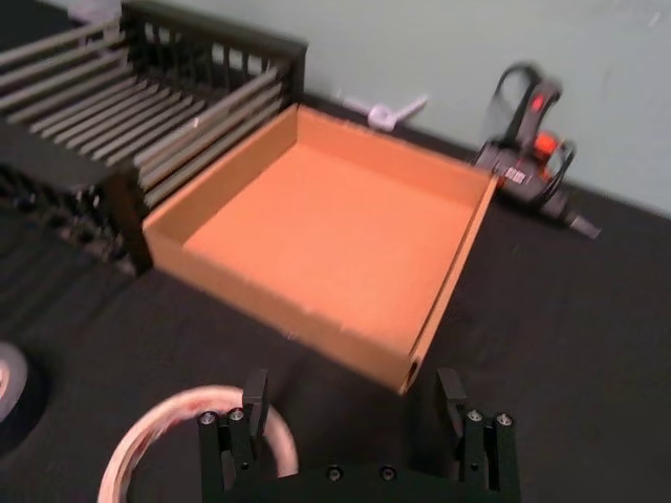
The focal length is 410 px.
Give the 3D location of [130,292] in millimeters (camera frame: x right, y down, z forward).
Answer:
(-143, 24, 283)

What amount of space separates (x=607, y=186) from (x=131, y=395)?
44.3 centimetres

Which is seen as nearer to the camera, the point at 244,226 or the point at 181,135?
the point at 181,135

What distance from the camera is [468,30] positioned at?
1.233 feet

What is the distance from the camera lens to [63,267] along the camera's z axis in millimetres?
292

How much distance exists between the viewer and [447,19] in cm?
37.9

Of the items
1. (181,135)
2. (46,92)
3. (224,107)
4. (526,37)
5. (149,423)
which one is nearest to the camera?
(149,423)

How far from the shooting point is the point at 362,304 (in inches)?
11.43

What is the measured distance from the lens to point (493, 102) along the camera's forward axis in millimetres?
404

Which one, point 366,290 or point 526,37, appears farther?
point 526,37

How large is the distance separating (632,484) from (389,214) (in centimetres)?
24.1

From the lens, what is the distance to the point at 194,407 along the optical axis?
0.229 m

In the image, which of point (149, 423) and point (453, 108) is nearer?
point (149, 423)

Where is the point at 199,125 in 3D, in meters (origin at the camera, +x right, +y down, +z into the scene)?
(-0.098, -0.094, 0.292)

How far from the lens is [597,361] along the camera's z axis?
0.903 feet

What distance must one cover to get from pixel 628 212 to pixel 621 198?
1.9 cm

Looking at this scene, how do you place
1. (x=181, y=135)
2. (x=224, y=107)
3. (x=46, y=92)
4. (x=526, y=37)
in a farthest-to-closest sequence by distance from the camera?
(x=46, y=92) → (x=526, y=37) → (x=224, y=107) → (x=181, y=135)

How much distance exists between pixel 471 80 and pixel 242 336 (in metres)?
0.325

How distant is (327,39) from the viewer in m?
0.450

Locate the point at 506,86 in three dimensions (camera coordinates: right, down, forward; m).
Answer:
(0.160, -0.163, 0.389)

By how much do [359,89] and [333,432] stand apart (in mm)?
377

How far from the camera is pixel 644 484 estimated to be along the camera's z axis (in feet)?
0.734

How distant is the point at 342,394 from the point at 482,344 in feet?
0.337
